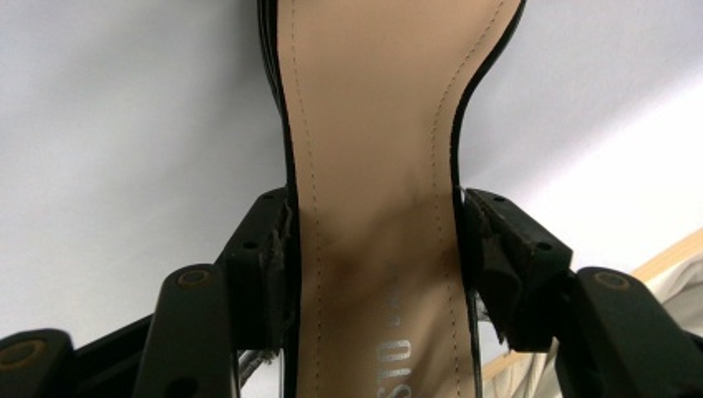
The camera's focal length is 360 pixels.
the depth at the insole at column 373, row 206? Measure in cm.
9.3 centimeters.
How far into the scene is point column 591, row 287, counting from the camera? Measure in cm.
6.4 centimeters.
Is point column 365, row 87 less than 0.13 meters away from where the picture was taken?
Yep.
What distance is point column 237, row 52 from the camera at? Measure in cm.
13.2 centimeters.
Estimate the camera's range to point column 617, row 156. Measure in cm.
16.4 centimeters.
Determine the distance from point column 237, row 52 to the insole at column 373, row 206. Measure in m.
0.084 meters.
